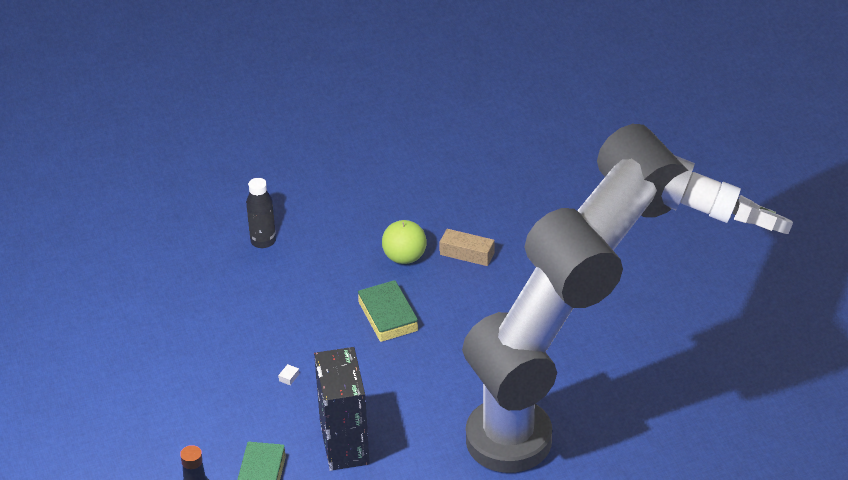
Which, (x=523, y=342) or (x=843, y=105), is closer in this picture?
(x=523, y=342)

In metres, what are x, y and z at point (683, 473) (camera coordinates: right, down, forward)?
(0.399, 0.359, 3.153)

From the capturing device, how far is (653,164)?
3.13 meters

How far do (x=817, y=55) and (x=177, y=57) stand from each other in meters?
1.23

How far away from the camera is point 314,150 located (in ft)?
12.30

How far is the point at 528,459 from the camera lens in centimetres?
314.7

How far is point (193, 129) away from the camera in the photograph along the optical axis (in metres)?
3.80

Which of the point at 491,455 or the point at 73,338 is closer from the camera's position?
the point at 491,455

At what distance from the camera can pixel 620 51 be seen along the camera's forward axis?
12.947 feet

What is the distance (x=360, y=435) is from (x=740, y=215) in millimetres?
671

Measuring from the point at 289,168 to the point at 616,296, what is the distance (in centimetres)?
66.5

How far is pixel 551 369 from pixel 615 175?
0.32 m

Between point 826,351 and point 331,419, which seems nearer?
point 331,419

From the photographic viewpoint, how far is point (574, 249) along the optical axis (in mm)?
2954

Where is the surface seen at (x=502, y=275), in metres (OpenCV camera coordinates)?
(0.134, 0.060, 3.490)

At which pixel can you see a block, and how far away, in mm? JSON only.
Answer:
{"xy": [288, 374], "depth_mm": 3311}

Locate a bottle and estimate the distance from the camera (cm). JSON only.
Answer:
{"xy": [260, 214], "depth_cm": 350.3}

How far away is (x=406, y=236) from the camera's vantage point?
3471 millimetres

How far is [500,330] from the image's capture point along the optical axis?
3.06m
